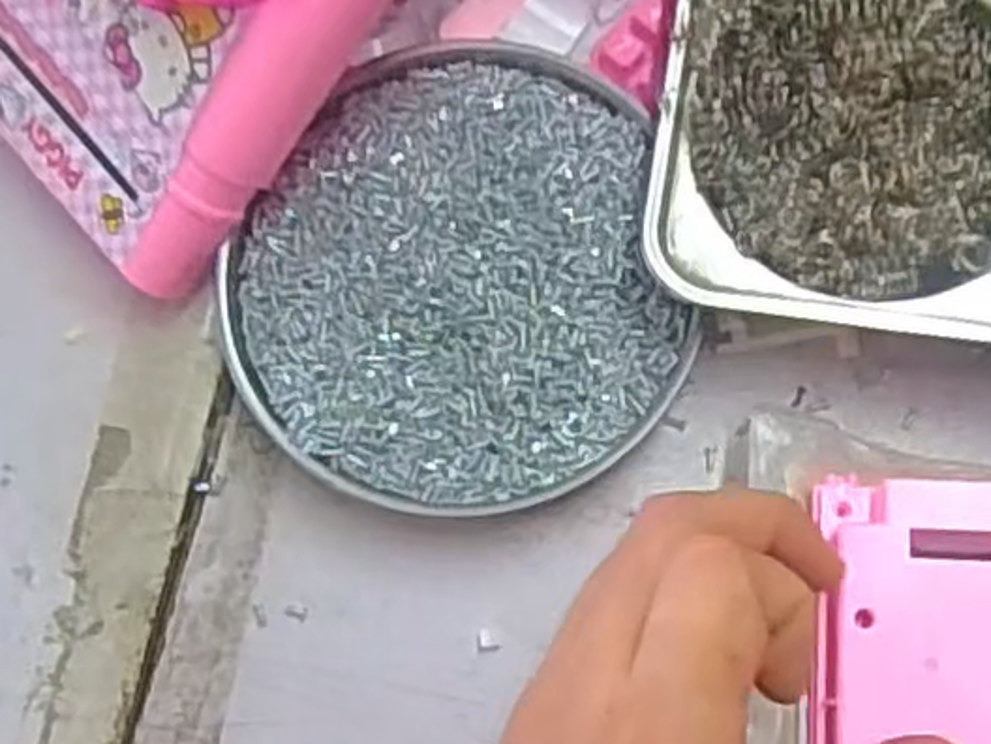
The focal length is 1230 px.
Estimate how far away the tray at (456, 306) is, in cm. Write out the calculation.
Edges: (216, 312), (700, 312)
Real size ≈ 14.0 cm
Apparent size = 700 - 216 = 484 px
Depth = focal length · real size / apparent size = 1230 · 14.0 / 484 = 35.6 cm
